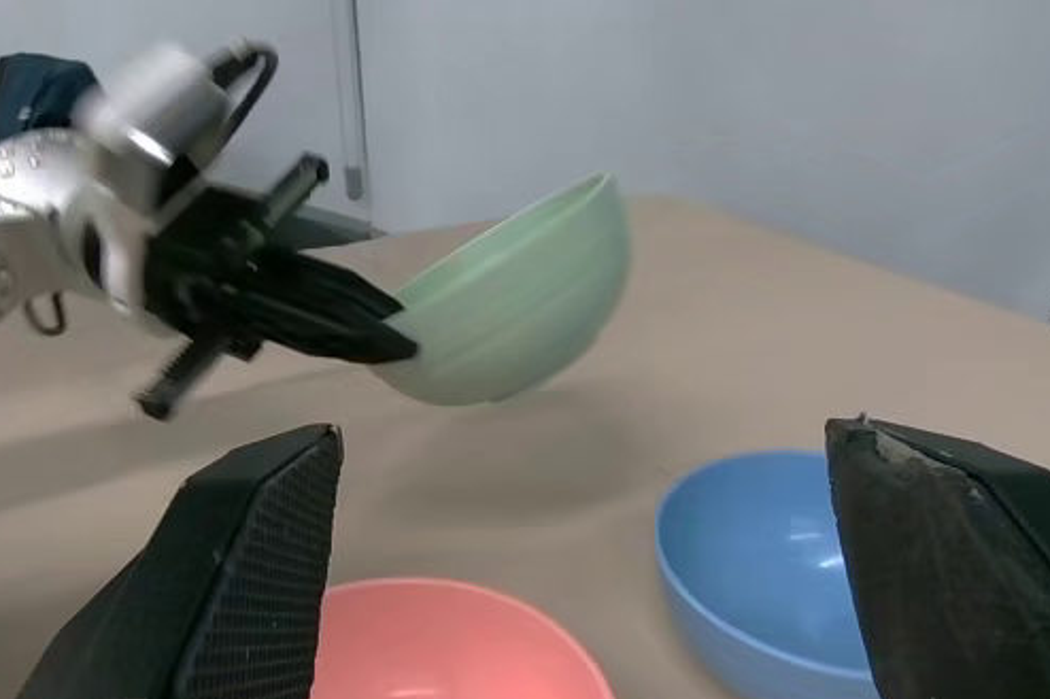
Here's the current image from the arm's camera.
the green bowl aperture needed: 7.0 centimeters
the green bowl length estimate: 12.4 centimeters
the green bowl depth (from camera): 34.9 centimeters
